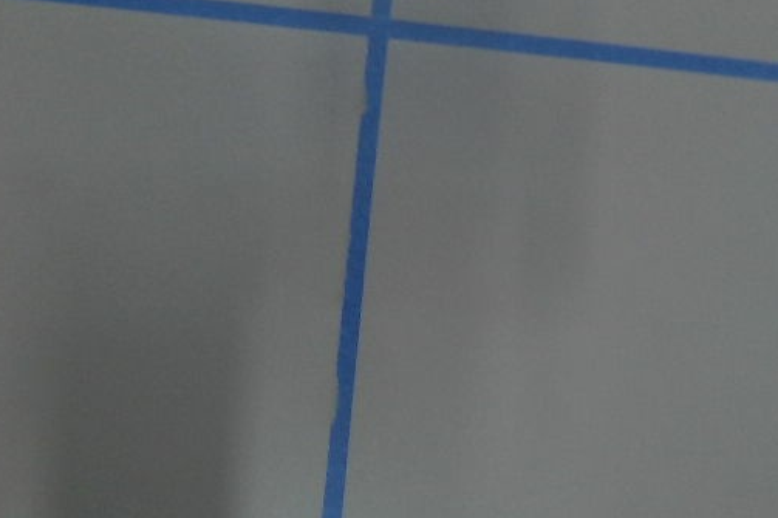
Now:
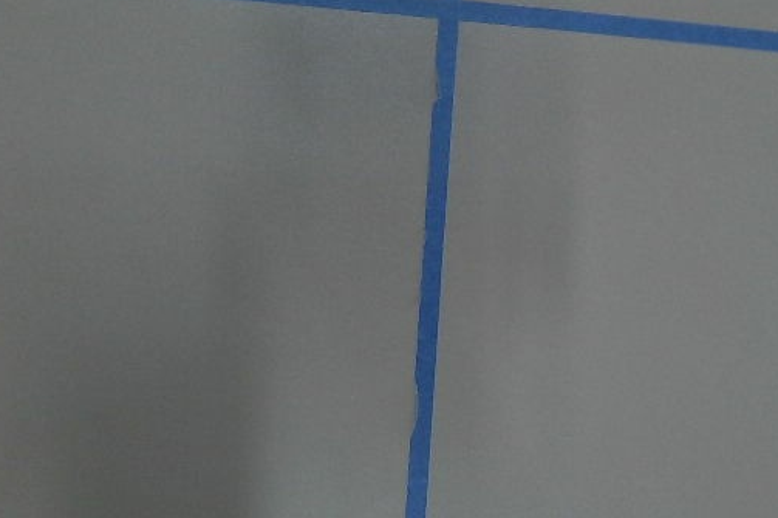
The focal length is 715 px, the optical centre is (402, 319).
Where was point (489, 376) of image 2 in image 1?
[407, 372]
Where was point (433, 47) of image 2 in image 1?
[363, 62]
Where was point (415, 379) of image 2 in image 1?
[337, 372]
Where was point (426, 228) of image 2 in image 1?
[351, 231]
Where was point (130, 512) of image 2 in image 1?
[67, 488]
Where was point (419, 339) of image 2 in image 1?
[342, 335]
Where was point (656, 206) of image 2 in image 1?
[571, 216]
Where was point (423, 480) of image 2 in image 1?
[342, 467]
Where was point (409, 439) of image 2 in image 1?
[329, 429]
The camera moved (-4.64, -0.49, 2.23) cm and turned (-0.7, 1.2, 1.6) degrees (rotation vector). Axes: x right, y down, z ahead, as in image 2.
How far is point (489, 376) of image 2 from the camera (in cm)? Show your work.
In image 1: (407, 372)
Lens distortion: small
Corrected for the turn = (407, 372) rotated by (0.7, -1.2, -1.6) degrees = (393, 363)
Parallax in x = 393 - 489 = -96 px
Pixels from centre = 393 - 402 = -9 px
Depth = (focal length * move right - pixels from centre * move ahead) / parallax = (715 * (-4.64) - (-9) * 2.23) / (-96) = (-3317.6 - (-20.07)) / (-96) = -3297.53 / (-96) = 34.3 cm
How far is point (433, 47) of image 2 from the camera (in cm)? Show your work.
In image 1: (363, 62)
Lens distortion: small
Corrected for the turn = (363, 62) rotated by (0.7, -1.2, -1.6) degrees = (340, 53)
Parallax in x = 340 - 433 = -93 px
Pixels from centre = 340 - 402 = -62 px
Depth = (focal length * move right - pixels from centre * move ahead) / parallax = (715 * (-4.64) - (-62) * 2.23) / (-93) = (-3317.6 - (-138.26)) / (-93) = -3179.34 / (-93) = 34.2 cm
